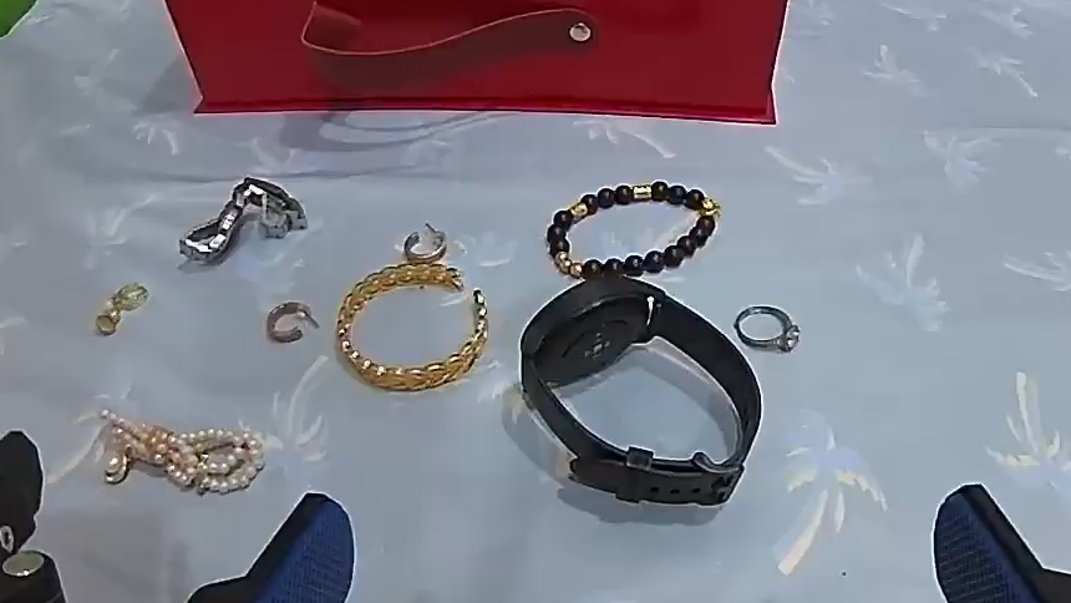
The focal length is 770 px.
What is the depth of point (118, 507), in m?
0.22
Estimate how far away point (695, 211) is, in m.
0.34
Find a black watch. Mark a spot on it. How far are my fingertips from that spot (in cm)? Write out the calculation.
Where the fingertips would meet: at (652, 507), depth ≈ 12.9 cm
Black watch: at (595, 319), depth ≈ 24.5 cm
Ahead = object depth - fingertip depth = 24.5 - 12.9 = 11.6 cm
Right of the fingertips ≈ -1.7 cm
Down from the fingertips ≈ -2.9 cm
Distance = sqrt(ahead^2 + right^2 + down^2) = sqrt(11.6^2 + (-1.7)^2 + (-2.9)^2) = 12.1 cm
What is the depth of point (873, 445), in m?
0.26
